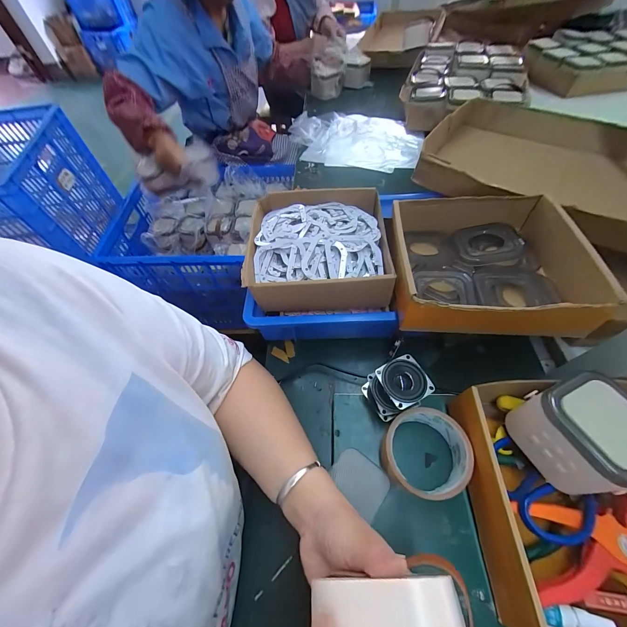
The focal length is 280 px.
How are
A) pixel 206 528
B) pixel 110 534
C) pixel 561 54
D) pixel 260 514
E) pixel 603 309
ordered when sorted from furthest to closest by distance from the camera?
pixel 561 54 > pixel 260 514 > pixel 603 309 > pixel 206 528 > pixel 110 534

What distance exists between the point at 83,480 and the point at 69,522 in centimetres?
2.1

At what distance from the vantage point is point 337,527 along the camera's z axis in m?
0.239

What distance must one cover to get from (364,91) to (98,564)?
4.215ft

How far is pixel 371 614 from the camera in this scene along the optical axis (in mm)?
152

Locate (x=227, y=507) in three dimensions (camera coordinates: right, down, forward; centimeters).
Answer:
(-8.0, 17.9, 25.7)

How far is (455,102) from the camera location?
27.09 inches

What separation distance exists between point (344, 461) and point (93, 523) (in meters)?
0.242

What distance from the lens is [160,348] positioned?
0.250 m

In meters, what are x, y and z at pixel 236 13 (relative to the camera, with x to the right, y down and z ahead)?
(-0.210, -0.817, 0.757)

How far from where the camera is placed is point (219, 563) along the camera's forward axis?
0.800 feet

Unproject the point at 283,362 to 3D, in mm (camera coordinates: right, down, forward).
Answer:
(-47, 78, 439)

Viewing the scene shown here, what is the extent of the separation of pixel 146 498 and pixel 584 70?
1329 mm

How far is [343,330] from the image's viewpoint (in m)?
0.418

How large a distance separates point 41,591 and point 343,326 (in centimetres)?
34.2

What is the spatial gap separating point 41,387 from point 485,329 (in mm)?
408

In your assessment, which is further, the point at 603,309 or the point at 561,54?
the point at 561,54

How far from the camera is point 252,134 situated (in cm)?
100.5

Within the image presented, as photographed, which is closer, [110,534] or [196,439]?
[110,534]

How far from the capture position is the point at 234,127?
36.33 inches

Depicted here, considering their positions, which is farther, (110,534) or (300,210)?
(300,210)

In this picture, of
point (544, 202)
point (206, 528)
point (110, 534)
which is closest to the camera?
point (110, 534)

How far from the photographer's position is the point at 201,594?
0.714 feet
